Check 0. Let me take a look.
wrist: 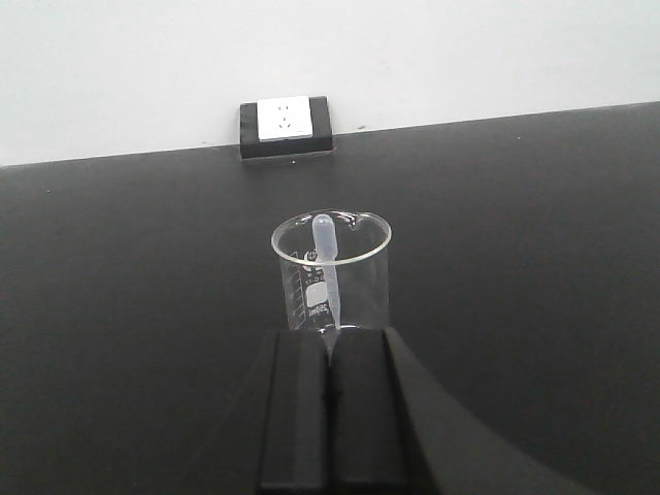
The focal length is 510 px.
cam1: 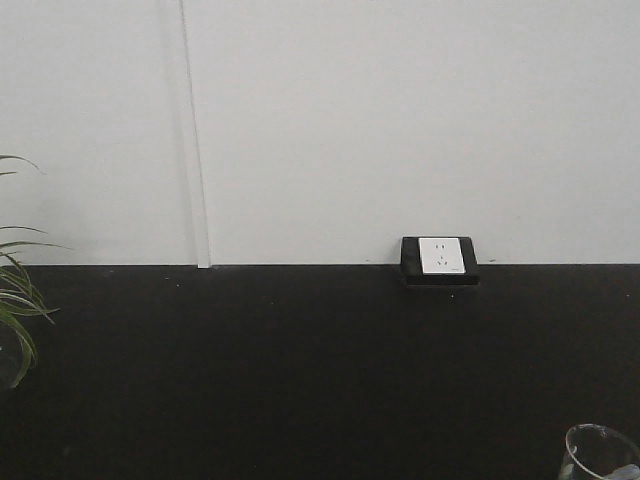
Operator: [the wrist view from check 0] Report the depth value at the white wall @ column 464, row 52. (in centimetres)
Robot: Its depth is about 81.9 centimetres.
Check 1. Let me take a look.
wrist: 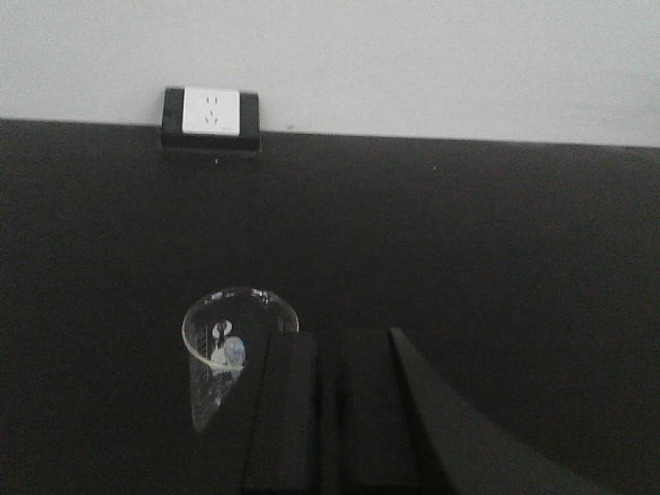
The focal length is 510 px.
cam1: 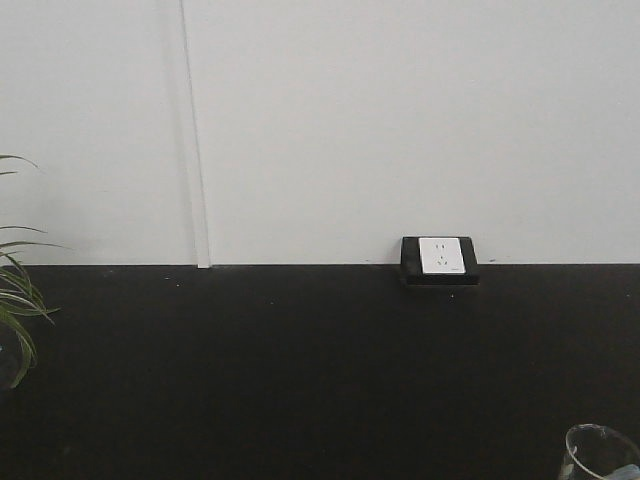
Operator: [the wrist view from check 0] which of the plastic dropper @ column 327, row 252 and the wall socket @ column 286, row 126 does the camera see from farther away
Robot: The wall socket is the more distant one.
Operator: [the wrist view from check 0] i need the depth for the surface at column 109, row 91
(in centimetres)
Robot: Approximately 82.1 centimetres.
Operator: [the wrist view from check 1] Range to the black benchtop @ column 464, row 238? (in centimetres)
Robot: Around 63.2 centimetres.
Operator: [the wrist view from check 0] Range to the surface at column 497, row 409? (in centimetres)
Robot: Looks like 29.5 centimetres.
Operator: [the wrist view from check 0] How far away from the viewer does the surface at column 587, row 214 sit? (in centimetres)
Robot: Roughly 51.1 centimetres from the viewpoint.
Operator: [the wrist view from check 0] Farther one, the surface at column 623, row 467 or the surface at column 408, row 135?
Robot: The surface at column 408, row 135 is more distant.
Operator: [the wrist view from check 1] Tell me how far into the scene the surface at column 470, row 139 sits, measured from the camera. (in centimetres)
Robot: The camera is 91.7 centimetres from the surface at column 470, row 139.
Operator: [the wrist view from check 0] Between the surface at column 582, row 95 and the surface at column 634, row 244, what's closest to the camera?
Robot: The surface at column 634, row 244 is closer.
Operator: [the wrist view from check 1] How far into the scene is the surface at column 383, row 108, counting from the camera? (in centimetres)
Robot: 86.8 centimetres.
